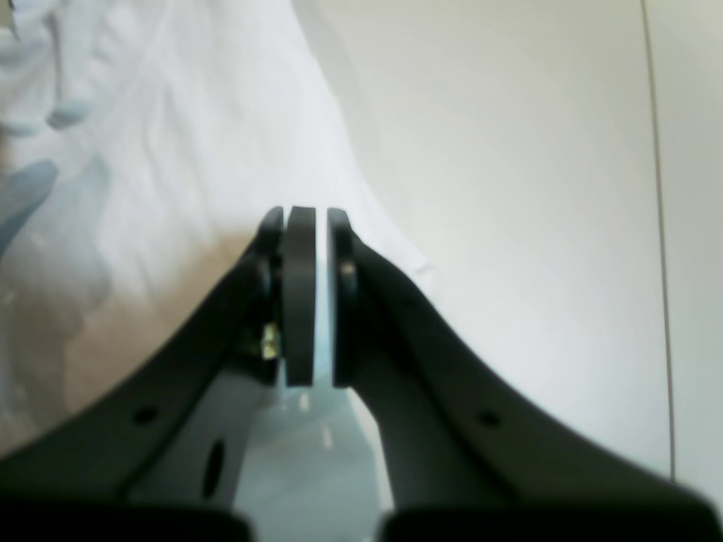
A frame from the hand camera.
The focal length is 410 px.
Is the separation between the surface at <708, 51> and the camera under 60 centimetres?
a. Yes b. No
a
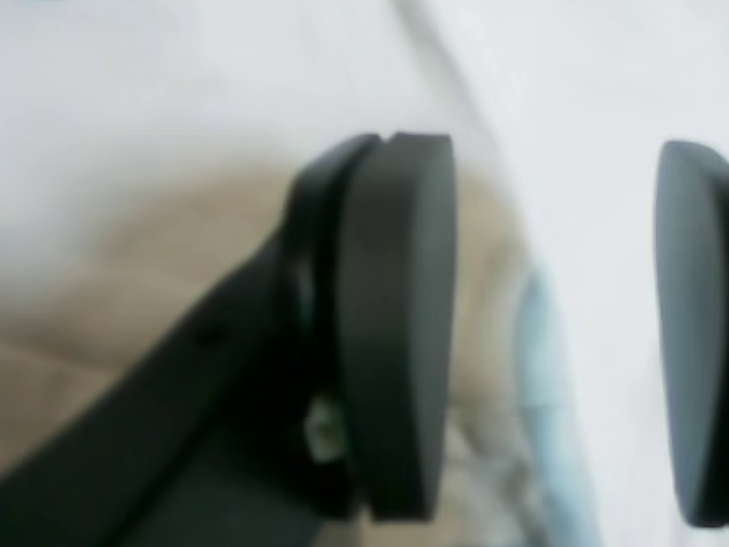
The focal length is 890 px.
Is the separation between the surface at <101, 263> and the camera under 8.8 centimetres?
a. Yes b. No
b
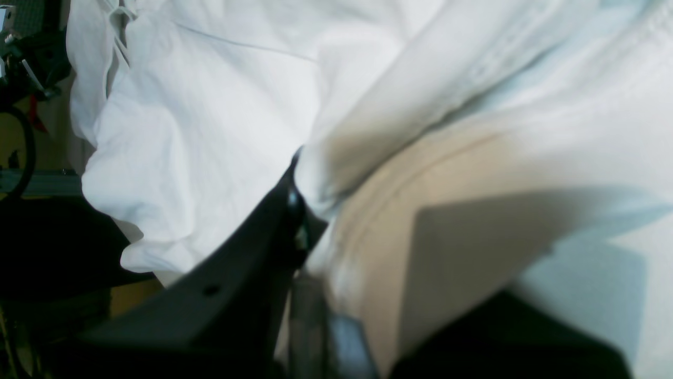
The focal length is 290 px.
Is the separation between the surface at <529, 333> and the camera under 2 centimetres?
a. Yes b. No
b
